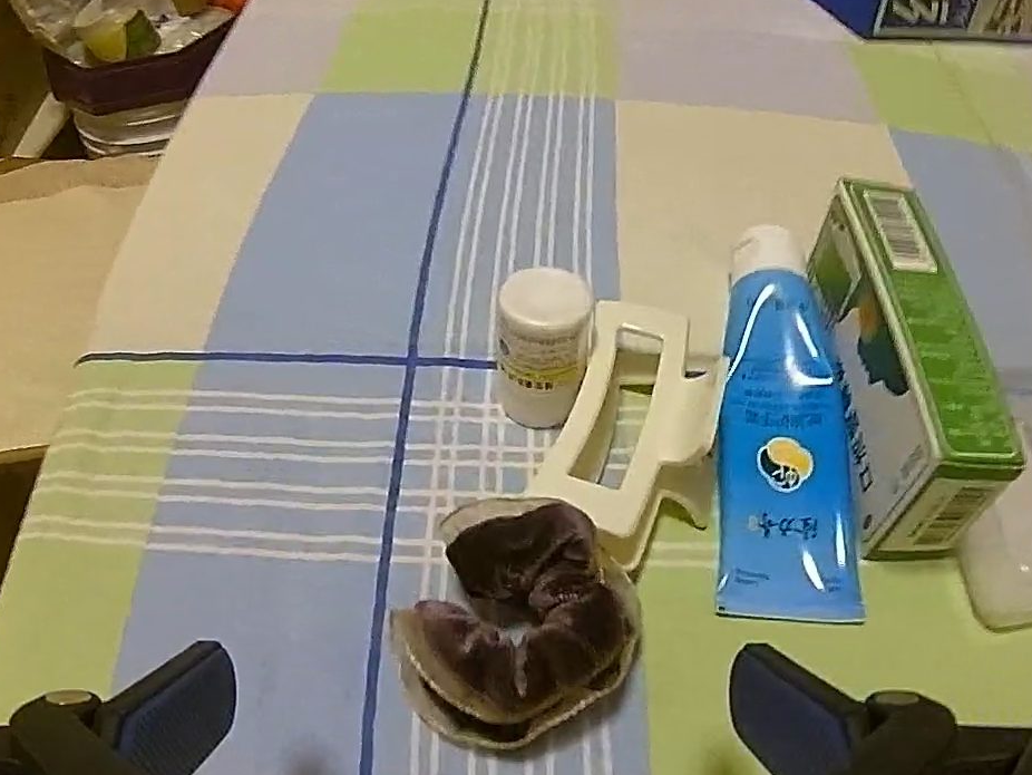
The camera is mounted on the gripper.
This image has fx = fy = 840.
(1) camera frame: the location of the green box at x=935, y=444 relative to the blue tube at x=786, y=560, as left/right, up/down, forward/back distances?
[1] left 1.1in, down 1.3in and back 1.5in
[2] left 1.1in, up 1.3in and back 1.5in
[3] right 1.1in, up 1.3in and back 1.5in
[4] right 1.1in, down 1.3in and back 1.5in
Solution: 3
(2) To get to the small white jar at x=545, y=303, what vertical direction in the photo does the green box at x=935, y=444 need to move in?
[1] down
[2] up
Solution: 2
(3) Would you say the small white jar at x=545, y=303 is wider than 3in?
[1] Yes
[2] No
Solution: 2
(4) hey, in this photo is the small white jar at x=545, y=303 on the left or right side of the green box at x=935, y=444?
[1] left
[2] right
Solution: 1
